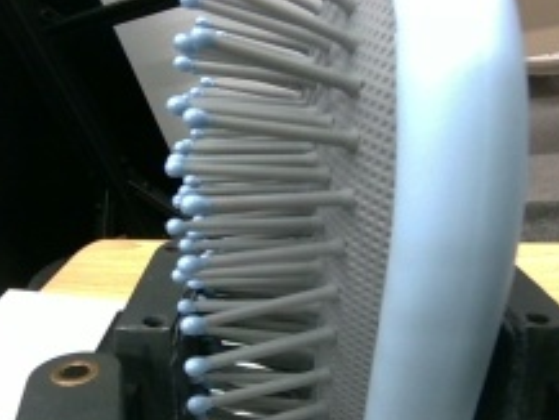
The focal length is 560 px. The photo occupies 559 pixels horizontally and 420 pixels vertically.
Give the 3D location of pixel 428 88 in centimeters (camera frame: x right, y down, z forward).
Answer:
(1.6, -1.3, 6.1)

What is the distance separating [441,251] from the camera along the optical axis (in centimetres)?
6.3

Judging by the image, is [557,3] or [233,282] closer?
[233,282]

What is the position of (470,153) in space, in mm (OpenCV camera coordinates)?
(20, -6, 61)

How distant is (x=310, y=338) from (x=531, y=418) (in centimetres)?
3.5

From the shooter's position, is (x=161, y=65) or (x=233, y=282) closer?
(x=233, y=282)

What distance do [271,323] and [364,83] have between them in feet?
0.120

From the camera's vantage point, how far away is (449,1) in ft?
0.200

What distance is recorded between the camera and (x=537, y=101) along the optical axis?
1.666 m

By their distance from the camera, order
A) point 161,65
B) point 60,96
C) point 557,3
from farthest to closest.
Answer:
point 161,65, point 60,96, point 557,3

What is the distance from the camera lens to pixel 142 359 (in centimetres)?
7.7

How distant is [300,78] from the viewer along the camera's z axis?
0.079 metres

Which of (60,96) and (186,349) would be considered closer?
(186,349)

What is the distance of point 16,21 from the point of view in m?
1.214

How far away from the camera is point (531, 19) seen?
1.167 meters

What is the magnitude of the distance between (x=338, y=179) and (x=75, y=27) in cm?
129.5

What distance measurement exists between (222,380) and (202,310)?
1.1 cm

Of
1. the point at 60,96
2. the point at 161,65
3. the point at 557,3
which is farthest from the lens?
the point at 161,65

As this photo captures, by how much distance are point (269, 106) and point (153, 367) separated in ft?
0.133

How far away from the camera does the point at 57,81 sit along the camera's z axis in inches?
50.16

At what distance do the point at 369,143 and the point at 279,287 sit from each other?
2.6 centimetres

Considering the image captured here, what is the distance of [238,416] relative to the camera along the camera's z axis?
8.1 cm

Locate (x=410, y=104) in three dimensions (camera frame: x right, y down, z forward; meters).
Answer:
(0.014, -0.012, 0.062)
